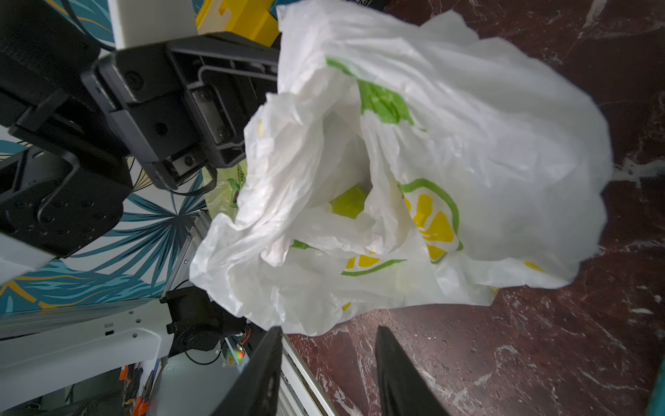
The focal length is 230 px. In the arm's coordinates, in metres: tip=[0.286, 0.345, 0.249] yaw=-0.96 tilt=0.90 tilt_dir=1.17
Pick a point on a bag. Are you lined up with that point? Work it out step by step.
Bag: pixel (430, 158)
Going straight down, the gripper lands at: (434, 295)
Gap right in the image ≈ 0.046 m
Gap up in the image ≈ 0.061 m
Image right, in the arm's axes = (cos(yaw), sin(yaw)) = (cos(-0.96), sin(-0.96)) = (0.574, -0.819)
Image up, in the arm's axes = (-sin(yaw), cos(yaw)) = (0.819, 0.574)
Move = gap right · image right + gap up · image up = 0.046 · (0.574, -0.819) + 0.061 · (0.819, 0.574) = (0.076, -0.003) m
New position = tip + move = (0.286, 0.345) + (0.076, -0.003) = (0.362, 0.342) m
Length of the move = √(0.076² + (-0.003)²) = 0.076 m
Lined up (within 0.02 m)? 0.076 ≥ 0.02, so no
